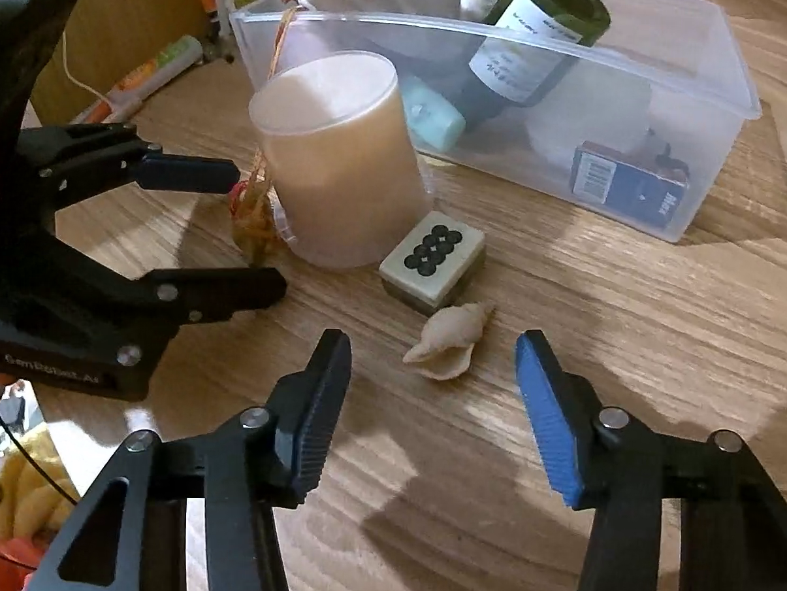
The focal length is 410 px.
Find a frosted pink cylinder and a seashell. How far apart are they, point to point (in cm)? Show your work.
Frosted pink cylinder: pixel (339, 160), depth ≈ 11.8 cm
Seashell: pixel (447, 340), depth ≈ 12.1 cm
Gap in the image plane ≈ 6.3 cm
Depth gap = 12.1 − 11.8 = 0.3 cm
Distance = √(gap in the image plane² + depth gap²) = √(6.3² + 0.3²) = 6.3 cm
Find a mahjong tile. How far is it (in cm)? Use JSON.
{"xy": [433, 258], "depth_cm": 13.8}
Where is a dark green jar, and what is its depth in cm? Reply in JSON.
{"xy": [535, 29], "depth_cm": 12.1}
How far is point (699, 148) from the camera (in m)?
0.115
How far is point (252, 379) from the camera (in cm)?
12.9
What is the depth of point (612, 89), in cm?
11.9
